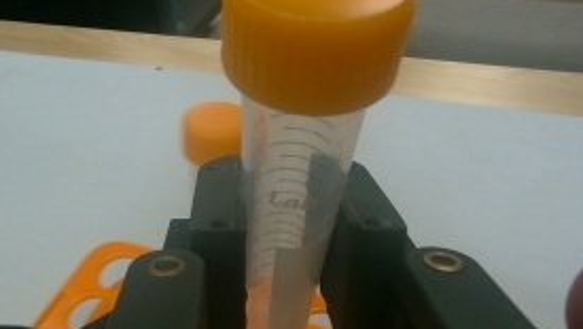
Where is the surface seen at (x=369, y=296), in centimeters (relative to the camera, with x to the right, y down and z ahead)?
(1.3, 2.3, 7.9)

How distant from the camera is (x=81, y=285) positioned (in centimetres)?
18.5

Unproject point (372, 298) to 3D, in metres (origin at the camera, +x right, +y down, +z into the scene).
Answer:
(0.014, 0.023, 0.080)

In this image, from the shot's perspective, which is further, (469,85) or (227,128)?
(469,85)

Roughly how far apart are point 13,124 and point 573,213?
40.2cm

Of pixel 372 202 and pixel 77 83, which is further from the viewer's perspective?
pixel 77 83

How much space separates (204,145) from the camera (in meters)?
0.128

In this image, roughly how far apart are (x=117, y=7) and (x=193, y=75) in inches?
46.91

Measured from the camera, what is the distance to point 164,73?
41.7 centimetres

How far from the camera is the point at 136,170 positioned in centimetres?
31.4

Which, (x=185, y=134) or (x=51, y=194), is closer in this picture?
(x=185, y=134)

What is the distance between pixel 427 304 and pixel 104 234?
0.246 meters

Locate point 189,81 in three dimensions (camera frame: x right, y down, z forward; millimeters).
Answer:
(-90, -72, 403)

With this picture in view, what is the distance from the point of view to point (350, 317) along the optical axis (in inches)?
3.17

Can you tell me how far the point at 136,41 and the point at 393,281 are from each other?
49.9 centimetres

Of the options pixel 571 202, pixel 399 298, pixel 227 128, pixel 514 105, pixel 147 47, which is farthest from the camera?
pixel 147 47

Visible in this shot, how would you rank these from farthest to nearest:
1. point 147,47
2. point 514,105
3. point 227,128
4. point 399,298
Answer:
point 147,47 → point 514,105 → point 227,128 → point 399,298

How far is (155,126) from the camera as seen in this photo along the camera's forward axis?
0.355 meters

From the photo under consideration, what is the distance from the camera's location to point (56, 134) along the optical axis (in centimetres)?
34.8

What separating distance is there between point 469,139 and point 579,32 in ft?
6.112

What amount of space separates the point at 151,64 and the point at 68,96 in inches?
4.05

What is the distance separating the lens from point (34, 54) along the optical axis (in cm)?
49.8

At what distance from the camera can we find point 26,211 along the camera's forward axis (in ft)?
0.937
